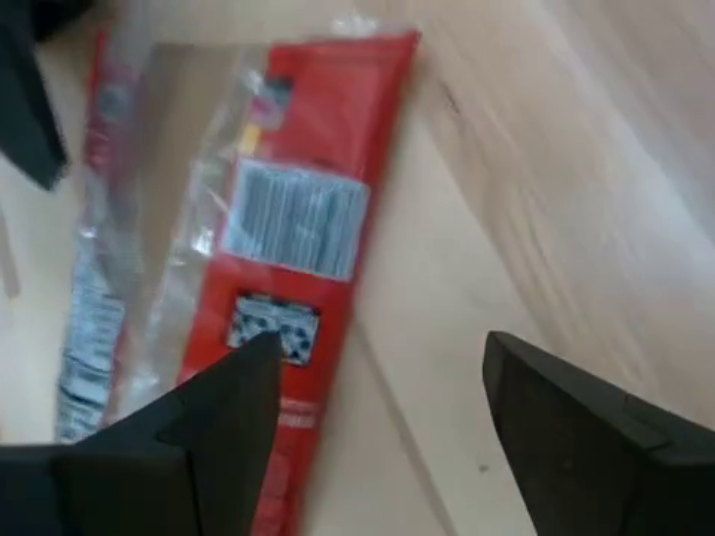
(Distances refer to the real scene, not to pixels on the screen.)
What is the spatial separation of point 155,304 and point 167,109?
7.6 cm

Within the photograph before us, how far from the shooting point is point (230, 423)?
0.07 metres

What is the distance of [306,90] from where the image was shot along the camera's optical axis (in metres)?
0.15

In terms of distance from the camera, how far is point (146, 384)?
16.2cm

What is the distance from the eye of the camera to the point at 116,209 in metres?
0.18

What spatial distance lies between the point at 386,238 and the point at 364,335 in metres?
0.03

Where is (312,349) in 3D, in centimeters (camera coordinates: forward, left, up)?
(13.6, 1.3, -2.3)

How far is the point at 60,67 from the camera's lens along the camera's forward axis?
211 millimetres

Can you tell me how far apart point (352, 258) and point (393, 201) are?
0.069ft

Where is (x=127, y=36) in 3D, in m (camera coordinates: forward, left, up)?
(0.196, 0.097, 0.097)

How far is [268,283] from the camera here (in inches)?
5.50

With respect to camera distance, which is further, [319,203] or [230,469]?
[319,203]

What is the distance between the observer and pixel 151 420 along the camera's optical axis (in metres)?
0.06

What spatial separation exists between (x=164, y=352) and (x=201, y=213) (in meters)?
0.05

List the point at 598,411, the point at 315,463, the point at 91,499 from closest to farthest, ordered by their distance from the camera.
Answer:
the point at 91,499 < the point at 598,411 < the point at 315,463

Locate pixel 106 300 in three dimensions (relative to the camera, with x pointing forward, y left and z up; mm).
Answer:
(171, 92, -12)

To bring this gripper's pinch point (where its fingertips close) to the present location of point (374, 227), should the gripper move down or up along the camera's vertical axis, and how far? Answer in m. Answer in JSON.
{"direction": "up", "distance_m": 0.031}

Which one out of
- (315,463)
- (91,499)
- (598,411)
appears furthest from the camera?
(315,463)

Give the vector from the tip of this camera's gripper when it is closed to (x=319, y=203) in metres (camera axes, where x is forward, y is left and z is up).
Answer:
(0.030, 0.017, 0.038)

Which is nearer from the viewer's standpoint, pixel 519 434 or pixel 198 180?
pixel 519 434

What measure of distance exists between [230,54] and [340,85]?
58mm

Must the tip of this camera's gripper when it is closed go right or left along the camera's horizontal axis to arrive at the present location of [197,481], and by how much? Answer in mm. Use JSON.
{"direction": "left", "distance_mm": 26}

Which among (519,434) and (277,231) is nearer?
(519,434)

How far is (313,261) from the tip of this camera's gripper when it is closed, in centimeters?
4.0

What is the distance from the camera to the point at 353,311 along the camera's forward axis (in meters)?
0.14

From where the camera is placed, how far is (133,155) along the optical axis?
0.18 m

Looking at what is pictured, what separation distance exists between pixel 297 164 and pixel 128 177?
0.08 m
